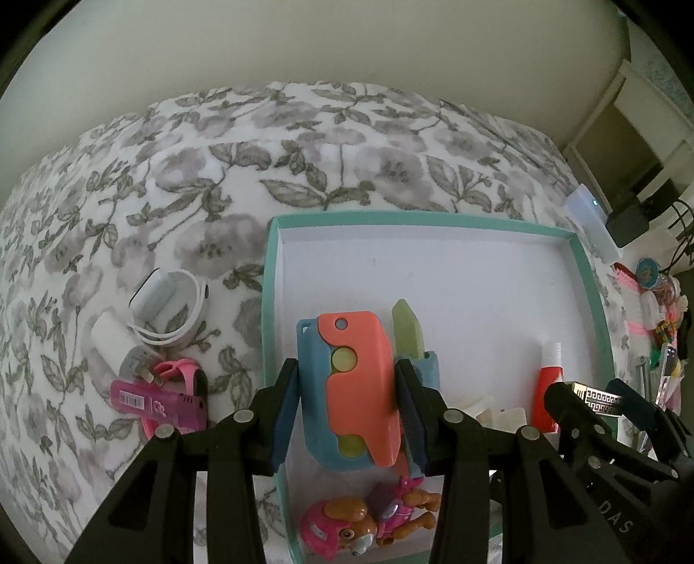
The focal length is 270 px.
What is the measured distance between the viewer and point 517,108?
0.339 meters

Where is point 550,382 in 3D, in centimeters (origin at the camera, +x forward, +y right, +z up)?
(14.9, 15.5, -7.3)

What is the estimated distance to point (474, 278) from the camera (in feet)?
0.636

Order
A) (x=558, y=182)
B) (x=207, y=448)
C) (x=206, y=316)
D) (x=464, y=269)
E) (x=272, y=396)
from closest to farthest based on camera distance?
1. (x=207, y=448)
2. (x=272, y=396)
3. (x=206, y=316)
4. (x=464, y=269)
5. (x=558, y=182)

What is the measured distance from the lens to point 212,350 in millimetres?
158

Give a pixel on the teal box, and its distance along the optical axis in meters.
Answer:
(270,304), 0.147 meters

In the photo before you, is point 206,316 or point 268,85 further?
point 268,85

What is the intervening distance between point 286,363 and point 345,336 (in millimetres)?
28

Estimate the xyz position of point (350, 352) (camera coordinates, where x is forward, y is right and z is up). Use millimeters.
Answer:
(107, 1, -29)

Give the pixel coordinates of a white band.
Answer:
(172, 304)

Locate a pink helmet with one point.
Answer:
(317, 529)

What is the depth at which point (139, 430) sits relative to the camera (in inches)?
4.93

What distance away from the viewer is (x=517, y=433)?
2.36 inches

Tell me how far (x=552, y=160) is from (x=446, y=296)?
1.193 feet

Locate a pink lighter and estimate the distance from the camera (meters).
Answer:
(159, 404), 0.114 meters

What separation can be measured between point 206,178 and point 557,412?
1.040ft

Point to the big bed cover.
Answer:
[242, 142]

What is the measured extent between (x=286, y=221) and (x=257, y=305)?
5.9 cm

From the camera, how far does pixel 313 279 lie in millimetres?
181

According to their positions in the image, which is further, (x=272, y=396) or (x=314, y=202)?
(x=314, y=202)

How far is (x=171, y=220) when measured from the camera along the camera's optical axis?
7.59 inches

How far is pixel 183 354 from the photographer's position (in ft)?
0.503
